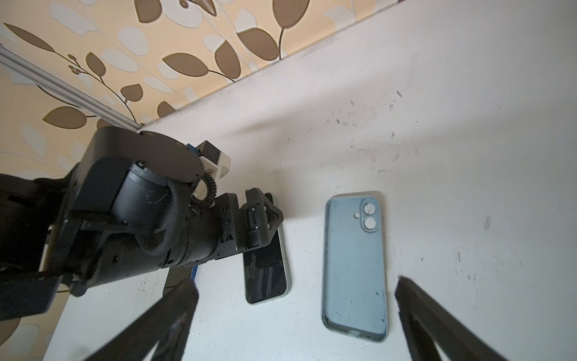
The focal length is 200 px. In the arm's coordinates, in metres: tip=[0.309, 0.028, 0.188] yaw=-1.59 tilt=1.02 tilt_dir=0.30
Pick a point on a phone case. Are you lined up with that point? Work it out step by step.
Phone case: pixel (353, 262)
Where the gripper would land, going straight down: (364, 290)
Offset right in the image ≈ -0.008 m
Offset up in the image ≈ 0.030 m
Image right, in the arm's axes = (cos(yaw), sin(yaw)) = (cos(-1.59), sin(-1.59)) = (-0.019, -1.000)
Image up, in the arm's axes = (-sin(yaw), cos(yaw)) = (1.000, -0.019)
Move = offset right × image right + offset up × image up = -0.008 × (-0.019, -1.000) + 0.030 × (1.000, -0.019) = (0.030, 0.007) m
Target = tip + move = (0.309, 0.028) + (0.030, 0.007) = (0.339, 0.035) m
Length of the move = √(0.030² + 0.007²) = 0.031 m
Lined up (within 0.02 m)? 0.031 ≥ 0.02, so no
